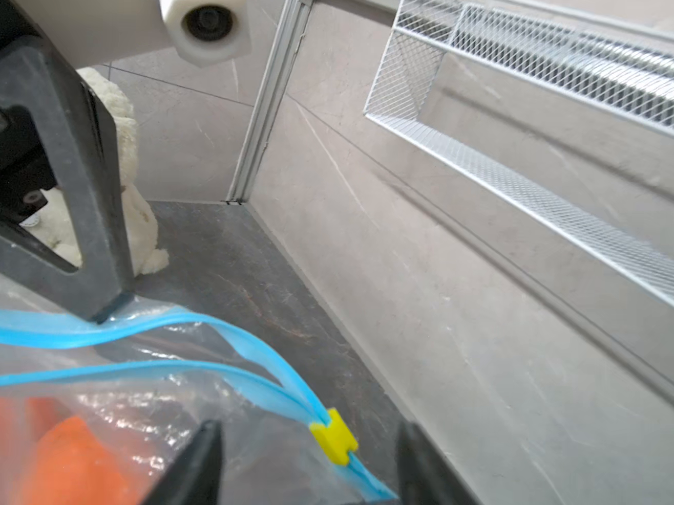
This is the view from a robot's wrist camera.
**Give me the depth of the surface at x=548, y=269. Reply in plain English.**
The estimated depth of the surface at x=548, y=269 from the camera is 37.1 centimetres.

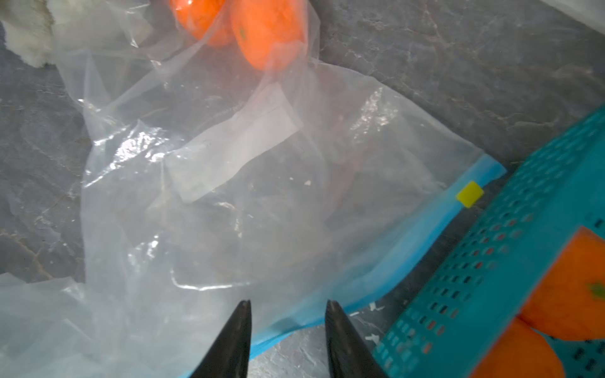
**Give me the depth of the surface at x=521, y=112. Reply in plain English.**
The estimated depth of the surface at x=521, y=112 from the camera is 19.6 centimetres.

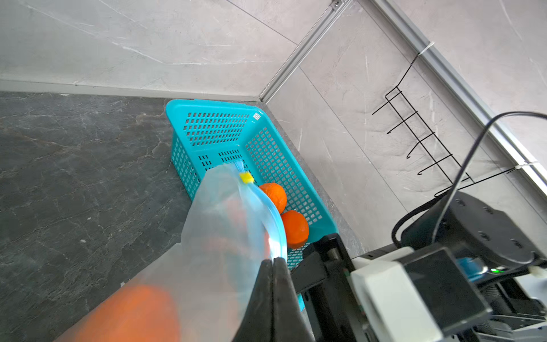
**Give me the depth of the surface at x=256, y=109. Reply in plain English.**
The estimated depth of the surface at x=256, y=109 from the camera is 47.8 centimetres.

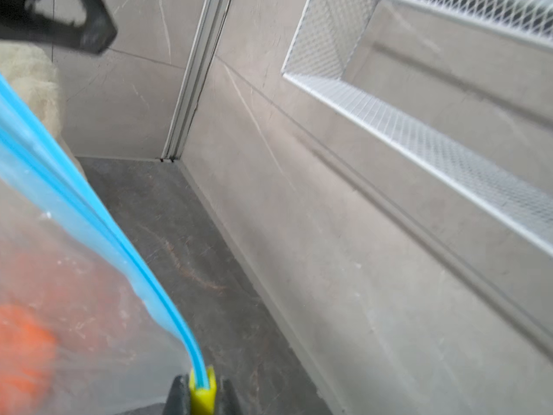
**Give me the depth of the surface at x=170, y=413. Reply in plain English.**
The estimated depth of the surface at x=170, y=413 from the camera is 6.2 centimetres.

